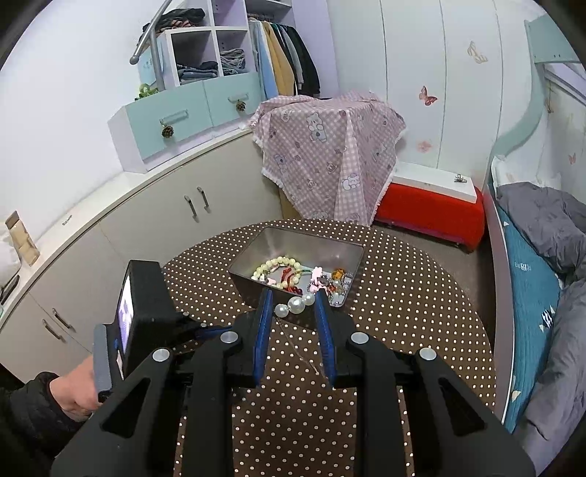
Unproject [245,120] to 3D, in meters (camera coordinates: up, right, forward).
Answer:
(0.608, -0.238, 1.034)

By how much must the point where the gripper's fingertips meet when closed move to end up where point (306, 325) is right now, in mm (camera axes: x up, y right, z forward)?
(-67, 17, 128)

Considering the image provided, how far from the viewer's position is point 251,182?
1084 mm

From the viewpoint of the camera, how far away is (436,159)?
124.3 centimetres

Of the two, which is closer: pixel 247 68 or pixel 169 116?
pixel 169 116

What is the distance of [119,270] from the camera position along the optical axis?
0.62 meters

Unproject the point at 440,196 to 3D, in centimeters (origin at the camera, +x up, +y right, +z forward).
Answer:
(24.7, 85.2, 108.4)

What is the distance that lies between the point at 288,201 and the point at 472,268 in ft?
3.96

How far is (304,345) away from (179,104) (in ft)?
3.12

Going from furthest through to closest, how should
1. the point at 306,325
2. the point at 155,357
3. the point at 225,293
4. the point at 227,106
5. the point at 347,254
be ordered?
the point at 227,106, the point at 225,293, the point at 347,254, the point at 306,325, the point at 155,357

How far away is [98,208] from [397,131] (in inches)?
60.06

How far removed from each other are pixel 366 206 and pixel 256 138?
24.37 inches

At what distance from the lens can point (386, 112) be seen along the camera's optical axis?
1038mm

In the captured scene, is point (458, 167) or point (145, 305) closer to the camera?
point (145, 305)

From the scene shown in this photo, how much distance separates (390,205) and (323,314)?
136.9cm

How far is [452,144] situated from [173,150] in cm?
159.7

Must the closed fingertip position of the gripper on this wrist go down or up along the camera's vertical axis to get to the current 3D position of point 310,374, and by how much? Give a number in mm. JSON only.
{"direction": "down", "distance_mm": 110}

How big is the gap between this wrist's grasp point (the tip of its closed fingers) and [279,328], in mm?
157

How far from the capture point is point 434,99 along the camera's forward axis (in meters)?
1.01

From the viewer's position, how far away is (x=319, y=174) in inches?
39.27

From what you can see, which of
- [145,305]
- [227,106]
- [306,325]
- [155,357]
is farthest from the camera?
[227,106]

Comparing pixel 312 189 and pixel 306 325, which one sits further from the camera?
pixel 312 189

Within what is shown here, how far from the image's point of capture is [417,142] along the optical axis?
4.124 ft

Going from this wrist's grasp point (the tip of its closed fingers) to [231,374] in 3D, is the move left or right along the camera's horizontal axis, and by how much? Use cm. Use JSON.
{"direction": "left", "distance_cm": 2.0}

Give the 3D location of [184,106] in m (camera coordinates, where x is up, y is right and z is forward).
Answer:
(0.548, -0.445, 0.741)

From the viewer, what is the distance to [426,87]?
0.99 metres

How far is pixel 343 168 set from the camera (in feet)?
2.84
